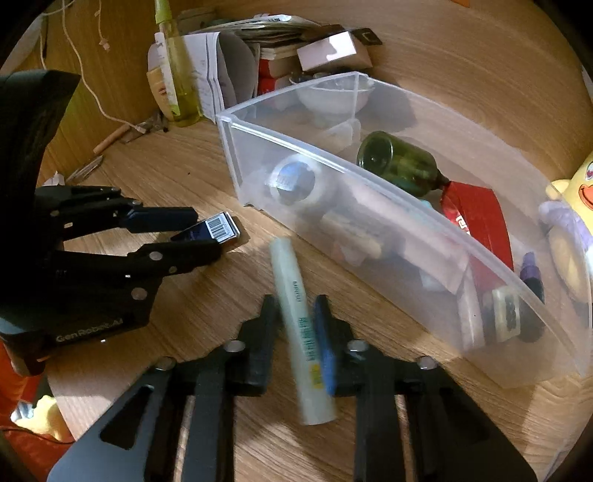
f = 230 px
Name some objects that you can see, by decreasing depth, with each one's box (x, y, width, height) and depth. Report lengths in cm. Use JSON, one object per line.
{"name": "white bowl", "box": [296, 76, 78, 40], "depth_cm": 18.0}
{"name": "green glass bottle", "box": [357, 131, 92, 67], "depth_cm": 13.5}
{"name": "red packet", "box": [441, 181, 73, 110], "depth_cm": 13.2}
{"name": "clear plastic bin", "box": [218, 72, 373, 315], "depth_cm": 9.7}

